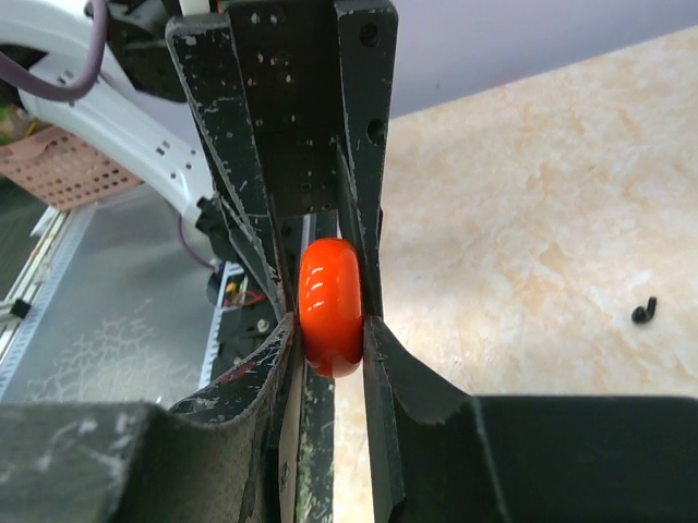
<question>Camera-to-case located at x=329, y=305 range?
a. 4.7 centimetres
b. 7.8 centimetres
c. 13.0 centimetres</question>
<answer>c. 13.0 centimetres</answer>
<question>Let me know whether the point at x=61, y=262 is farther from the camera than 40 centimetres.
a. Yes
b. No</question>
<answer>a. Yes</answer>
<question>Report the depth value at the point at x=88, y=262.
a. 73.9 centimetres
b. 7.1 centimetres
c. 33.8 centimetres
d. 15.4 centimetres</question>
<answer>a. 73.9 centimetres</answer>
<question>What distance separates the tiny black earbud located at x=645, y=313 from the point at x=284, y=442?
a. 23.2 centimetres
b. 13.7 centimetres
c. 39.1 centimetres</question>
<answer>c. 39.1 centimetres</answer>
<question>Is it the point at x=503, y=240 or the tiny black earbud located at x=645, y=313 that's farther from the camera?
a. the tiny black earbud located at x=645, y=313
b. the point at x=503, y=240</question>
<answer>b. the point at x=503, y=240</answer>
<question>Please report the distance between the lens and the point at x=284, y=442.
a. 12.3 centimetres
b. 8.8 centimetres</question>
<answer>b. 8.8 centimetres</answer>
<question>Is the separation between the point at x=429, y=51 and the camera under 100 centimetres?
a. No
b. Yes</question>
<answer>b. Yes</answer>
